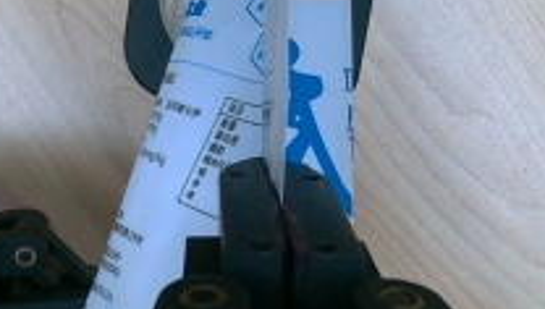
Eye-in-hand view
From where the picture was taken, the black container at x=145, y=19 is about 0.172 meters away.
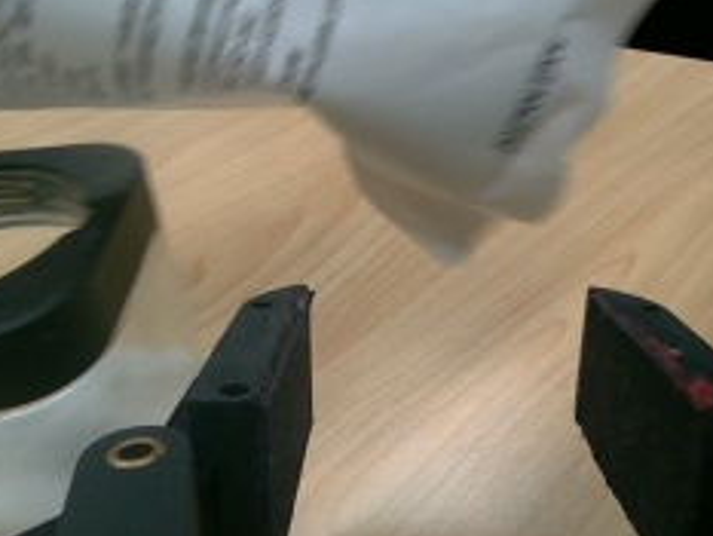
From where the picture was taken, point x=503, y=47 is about 0.095 meters away.
